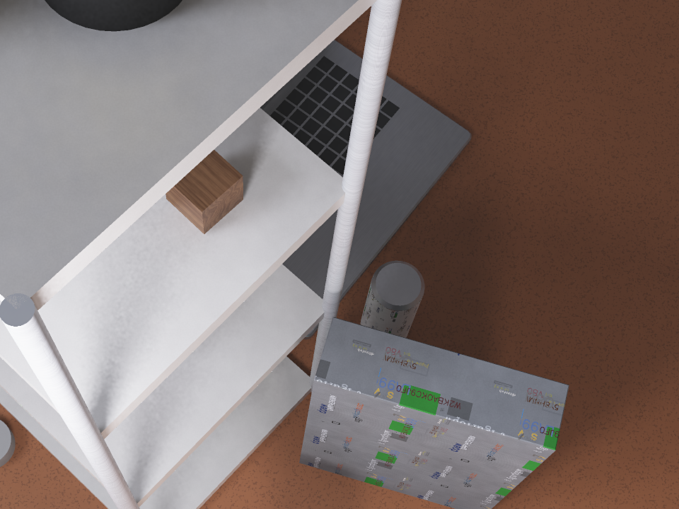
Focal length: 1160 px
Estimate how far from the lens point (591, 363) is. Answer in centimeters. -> 126.8 cm
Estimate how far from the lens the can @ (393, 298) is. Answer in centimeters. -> 113.7 cm
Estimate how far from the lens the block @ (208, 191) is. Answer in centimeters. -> 72.8 cm
